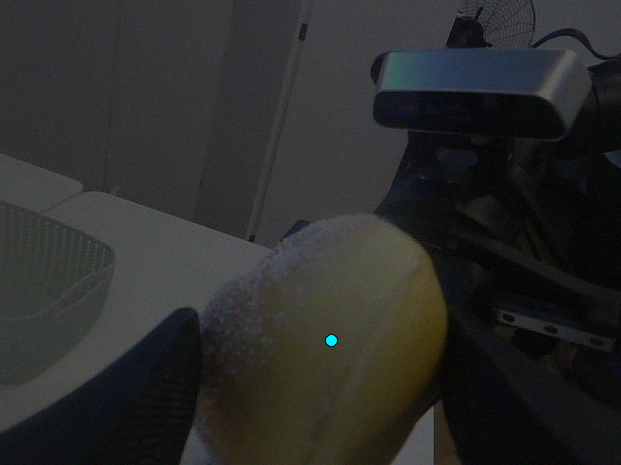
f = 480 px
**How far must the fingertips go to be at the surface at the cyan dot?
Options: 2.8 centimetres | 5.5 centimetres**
2.8 centimetres

